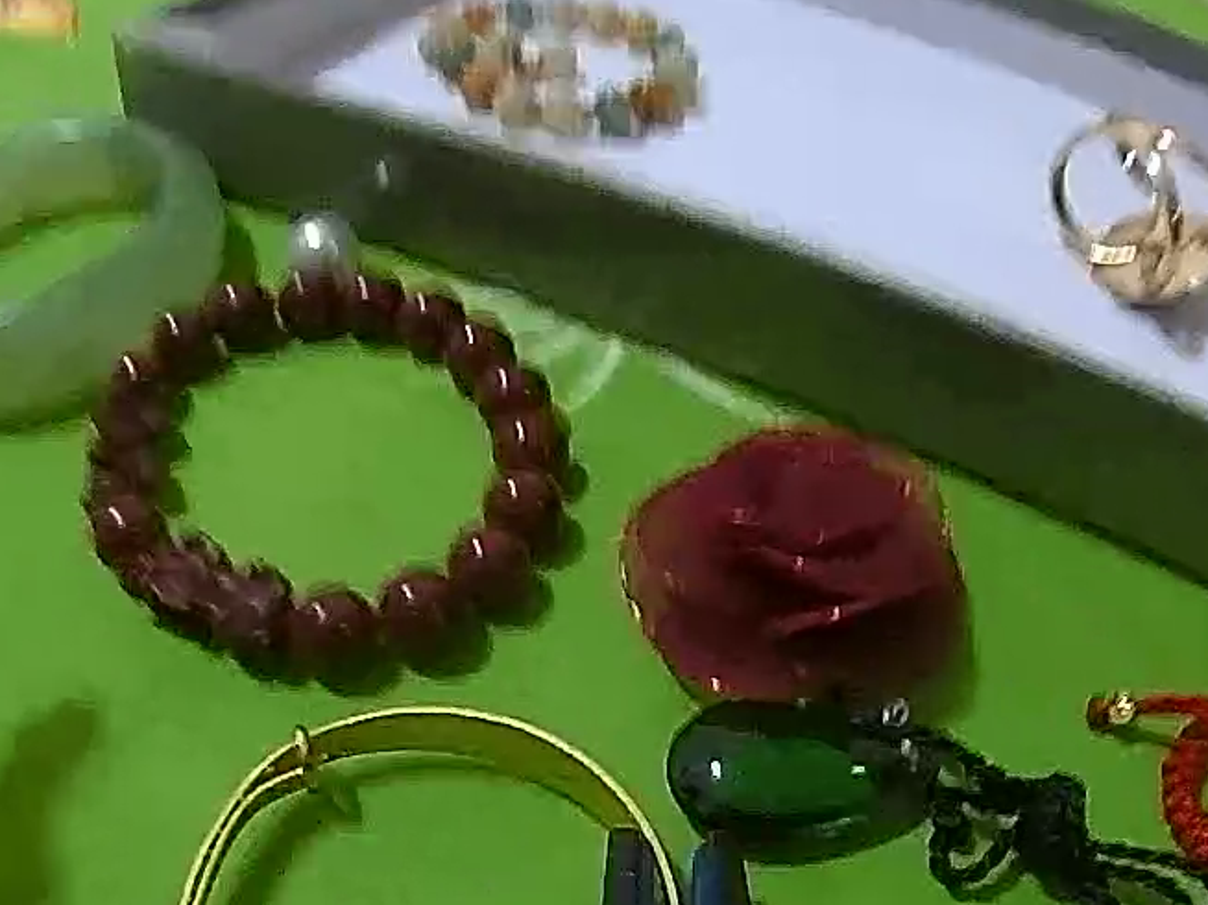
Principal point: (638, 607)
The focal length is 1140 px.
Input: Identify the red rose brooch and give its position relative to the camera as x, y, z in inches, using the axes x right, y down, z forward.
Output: (0.7, -0.1, 5.7)
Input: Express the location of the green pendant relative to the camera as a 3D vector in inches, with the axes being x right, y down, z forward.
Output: (0.5, 0.9, 5.4)
